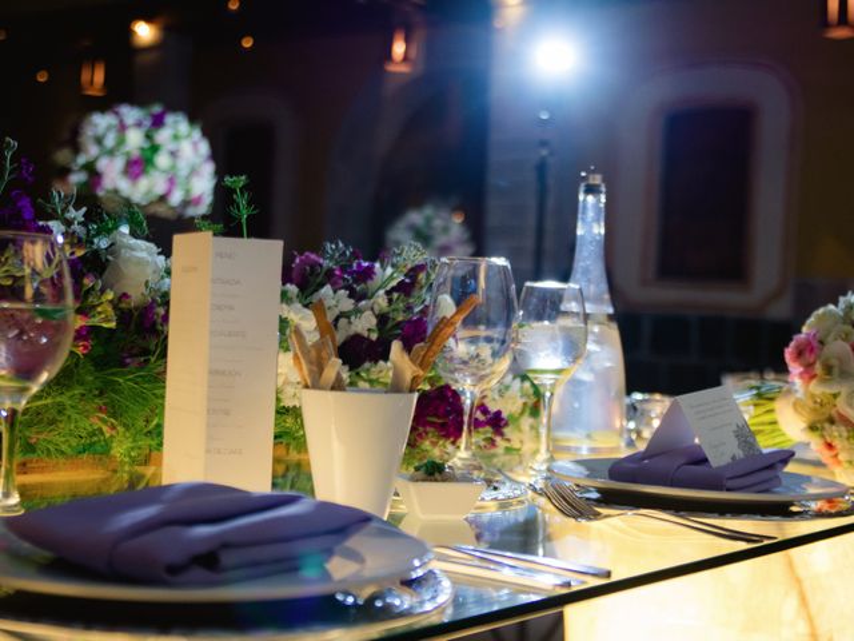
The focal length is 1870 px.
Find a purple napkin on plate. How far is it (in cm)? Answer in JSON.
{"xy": [191, 532], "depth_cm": 116.0}
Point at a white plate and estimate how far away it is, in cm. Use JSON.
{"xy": [775, 496], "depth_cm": 159.6}
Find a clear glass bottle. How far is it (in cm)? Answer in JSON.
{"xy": [603, 354], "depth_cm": 200.6}
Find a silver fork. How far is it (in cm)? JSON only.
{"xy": [593, 514], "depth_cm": 153.3}
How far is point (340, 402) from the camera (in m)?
1.410
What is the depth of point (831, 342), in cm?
185.8
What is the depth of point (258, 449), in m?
1.427
